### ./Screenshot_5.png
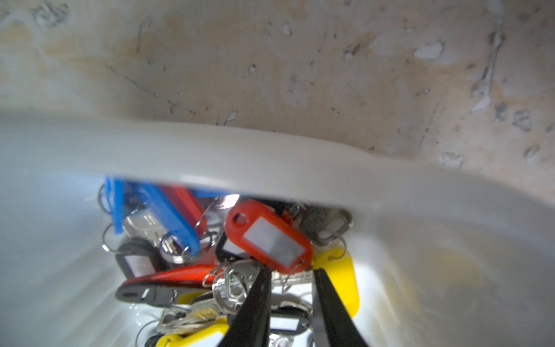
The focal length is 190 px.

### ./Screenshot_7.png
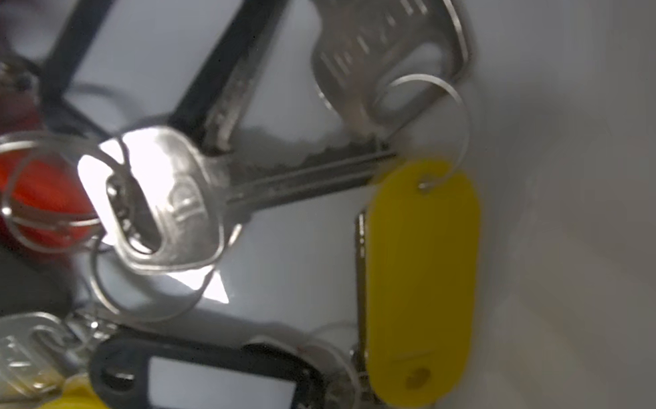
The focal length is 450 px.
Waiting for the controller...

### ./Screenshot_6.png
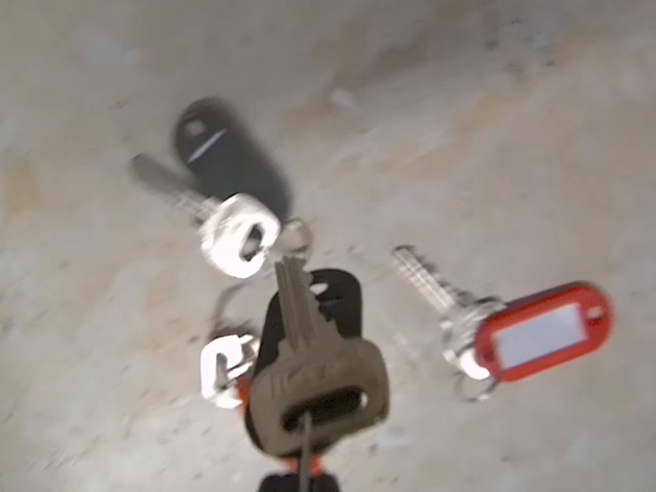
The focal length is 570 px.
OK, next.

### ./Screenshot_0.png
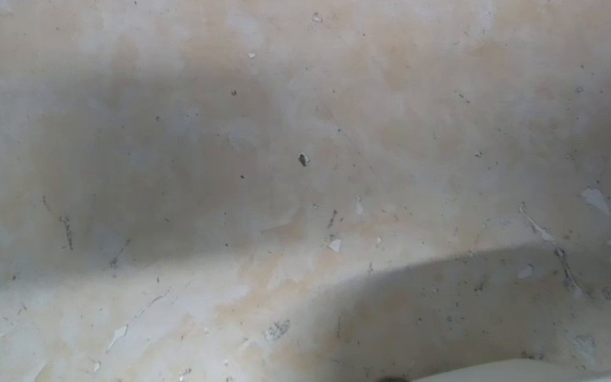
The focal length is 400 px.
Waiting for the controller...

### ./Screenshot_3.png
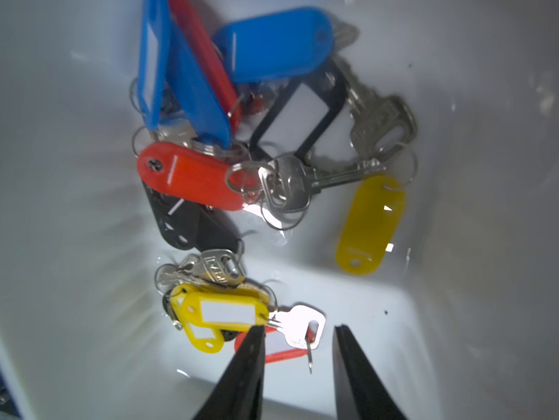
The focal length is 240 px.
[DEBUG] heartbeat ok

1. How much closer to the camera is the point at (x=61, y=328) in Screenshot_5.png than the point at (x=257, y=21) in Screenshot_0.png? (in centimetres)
14.5
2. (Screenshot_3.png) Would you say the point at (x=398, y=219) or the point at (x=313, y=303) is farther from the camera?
point at (x=313, y=303)
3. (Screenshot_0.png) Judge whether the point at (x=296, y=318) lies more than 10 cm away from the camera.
Yep.
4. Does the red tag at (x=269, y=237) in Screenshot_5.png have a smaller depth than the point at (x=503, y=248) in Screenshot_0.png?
Yep.
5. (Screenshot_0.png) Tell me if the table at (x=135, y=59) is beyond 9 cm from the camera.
Yep.
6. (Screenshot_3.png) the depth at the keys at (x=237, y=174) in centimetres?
10.2
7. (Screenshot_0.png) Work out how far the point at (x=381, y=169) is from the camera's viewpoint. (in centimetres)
24.2
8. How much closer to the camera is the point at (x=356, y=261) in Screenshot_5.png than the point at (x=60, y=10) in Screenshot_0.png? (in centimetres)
8.2
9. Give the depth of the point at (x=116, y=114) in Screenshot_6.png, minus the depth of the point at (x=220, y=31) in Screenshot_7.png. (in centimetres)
10.9
